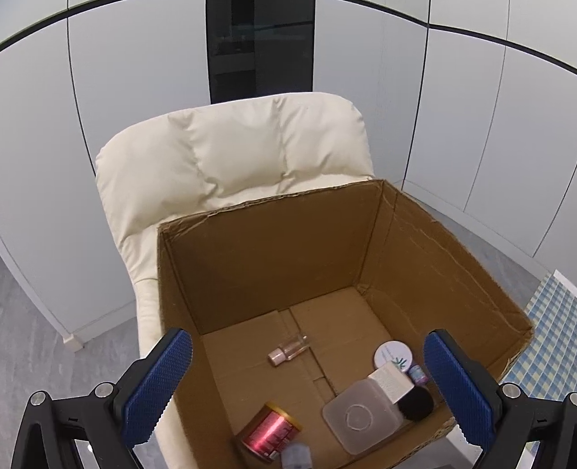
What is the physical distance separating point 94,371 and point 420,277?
106.0cm

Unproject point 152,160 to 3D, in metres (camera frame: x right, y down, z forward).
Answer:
(-0.217, -0.119, 0.392)

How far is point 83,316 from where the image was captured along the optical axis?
30.36 inches

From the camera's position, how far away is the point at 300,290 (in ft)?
1.425

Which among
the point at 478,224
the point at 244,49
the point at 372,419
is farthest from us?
the point at 478,224

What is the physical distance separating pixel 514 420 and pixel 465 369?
29 millimetres

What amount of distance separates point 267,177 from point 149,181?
21.9cm

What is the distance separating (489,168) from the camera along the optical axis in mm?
1085

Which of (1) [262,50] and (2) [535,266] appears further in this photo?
(2) [535,266]

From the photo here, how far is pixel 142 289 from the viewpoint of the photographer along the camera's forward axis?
1.190 feet

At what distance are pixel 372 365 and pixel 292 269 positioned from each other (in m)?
0.190

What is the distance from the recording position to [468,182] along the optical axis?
3.990ft

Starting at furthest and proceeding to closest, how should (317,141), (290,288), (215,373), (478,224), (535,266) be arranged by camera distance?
(478,224), (535,266), (317,141), (290,288), (215,373)

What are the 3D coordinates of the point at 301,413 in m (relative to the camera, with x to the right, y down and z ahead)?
(0.013, 0.235, 0.311)

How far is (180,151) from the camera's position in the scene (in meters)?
0.425

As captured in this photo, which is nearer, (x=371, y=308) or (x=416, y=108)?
(x=371, y=308)

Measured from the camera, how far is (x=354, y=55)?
904 mm

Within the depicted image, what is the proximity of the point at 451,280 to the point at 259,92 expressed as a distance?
2.550 ft

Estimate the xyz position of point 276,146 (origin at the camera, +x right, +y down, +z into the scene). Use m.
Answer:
(-0.024, -0.164, 0.500)

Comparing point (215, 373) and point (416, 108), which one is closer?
point (215, 373)

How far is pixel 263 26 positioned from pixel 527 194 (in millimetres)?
1309

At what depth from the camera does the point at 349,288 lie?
48.5 centimetres

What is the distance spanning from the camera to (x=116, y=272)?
0.798m
